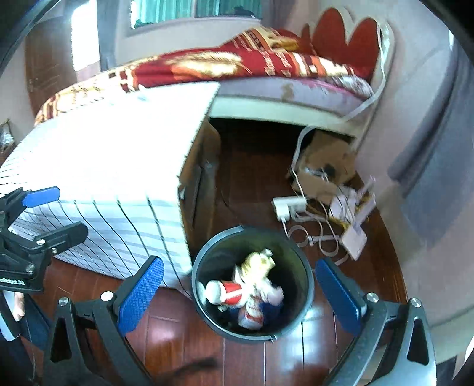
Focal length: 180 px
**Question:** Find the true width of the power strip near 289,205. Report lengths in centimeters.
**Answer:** It measures about 9.1 cm.

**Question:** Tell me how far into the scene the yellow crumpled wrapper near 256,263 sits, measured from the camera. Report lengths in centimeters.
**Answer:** It's about 42.4 cm away.

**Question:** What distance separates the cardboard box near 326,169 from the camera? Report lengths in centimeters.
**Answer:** About 86.5 cm from the camera.

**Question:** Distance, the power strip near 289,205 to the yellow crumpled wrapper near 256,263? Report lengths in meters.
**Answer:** Around 0.340 m.

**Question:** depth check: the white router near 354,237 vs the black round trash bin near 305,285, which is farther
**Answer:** The white router is more distant.

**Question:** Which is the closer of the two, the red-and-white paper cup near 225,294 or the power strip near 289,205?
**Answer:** The red-and-white paper cup is closer.

